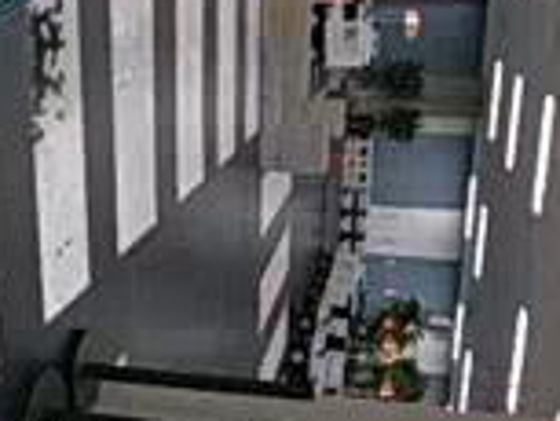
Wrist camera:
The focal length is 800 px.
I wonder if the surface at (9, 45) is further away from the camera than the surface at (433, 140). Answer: no
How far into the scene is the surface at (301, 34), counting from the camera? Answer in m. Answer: 7.55 metres
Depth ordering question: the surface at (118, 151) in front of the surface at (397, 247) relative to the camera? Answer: yes
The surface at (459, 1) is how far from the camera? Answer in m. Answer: 13.85 metres
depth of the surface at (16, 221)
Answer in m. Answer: 2.39 metres
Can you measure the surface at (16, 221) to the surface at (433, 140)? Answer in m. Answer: 12.52 metres
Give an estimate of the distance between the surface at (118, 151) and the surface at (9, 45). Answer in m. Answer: 1.05 metres
